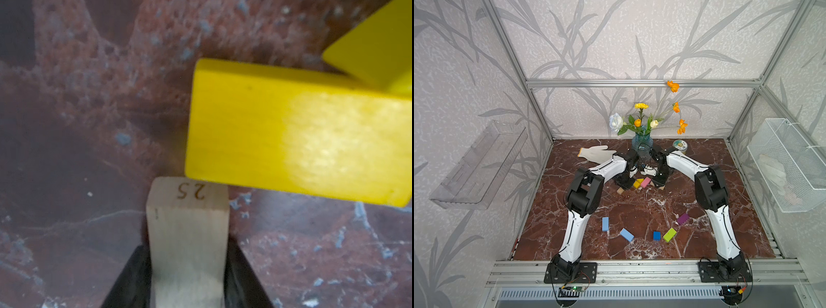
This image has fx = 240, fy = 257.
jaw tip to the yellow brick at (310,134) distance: 6.7 cm
